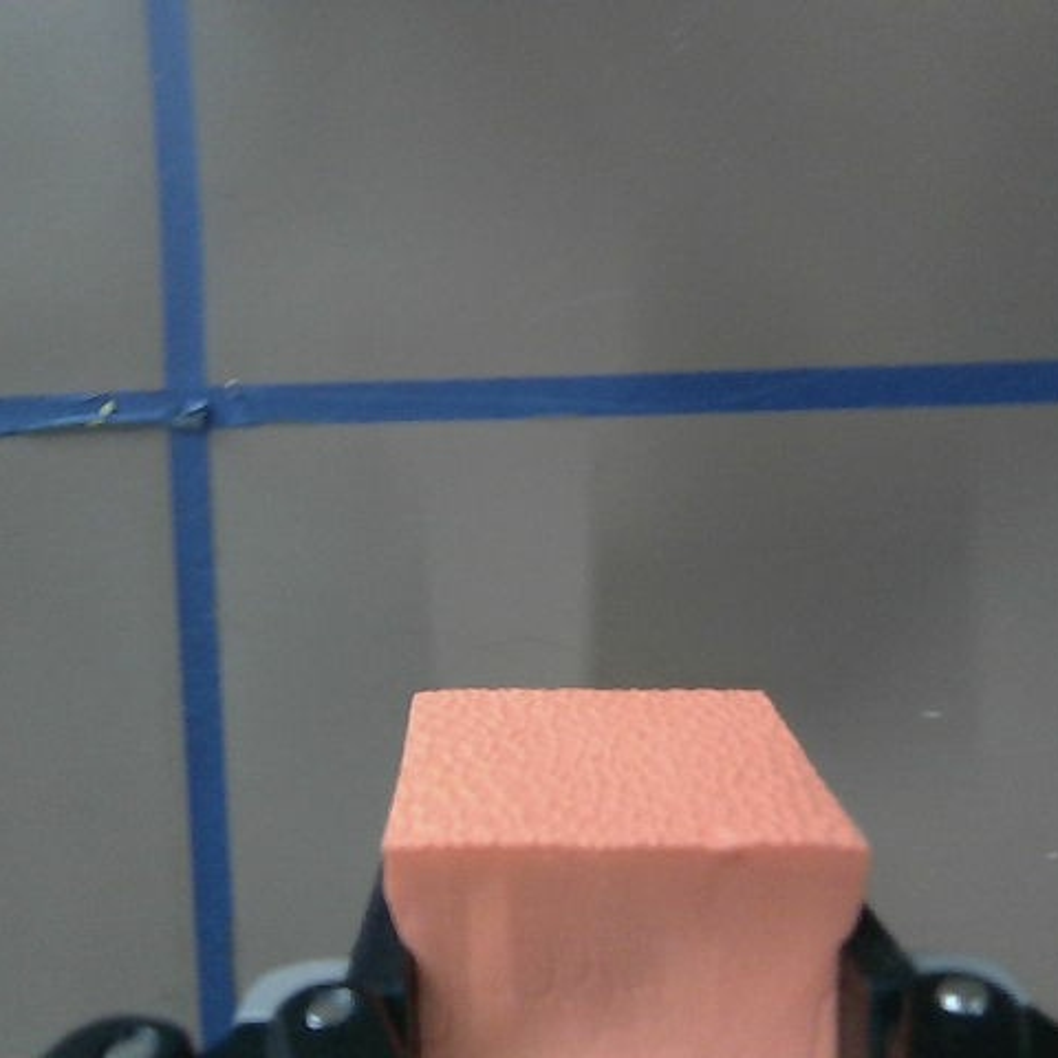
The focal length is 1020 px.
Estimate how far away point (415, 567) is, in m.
0.245
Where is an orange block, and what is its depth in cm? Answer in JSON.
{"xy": [624, 871], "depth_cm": 12.3}
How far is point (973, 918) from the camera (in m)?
0.244
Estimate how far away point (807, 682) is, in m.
0.242
